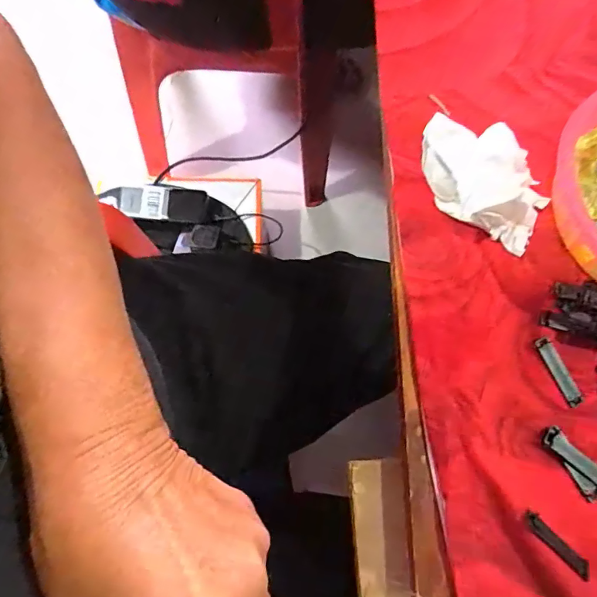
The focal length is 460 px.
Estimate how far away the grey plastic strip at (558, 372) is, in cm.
29.0
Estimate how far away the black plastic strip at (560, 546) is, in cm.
25.5
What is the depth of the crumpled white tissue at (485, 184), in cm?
30.3
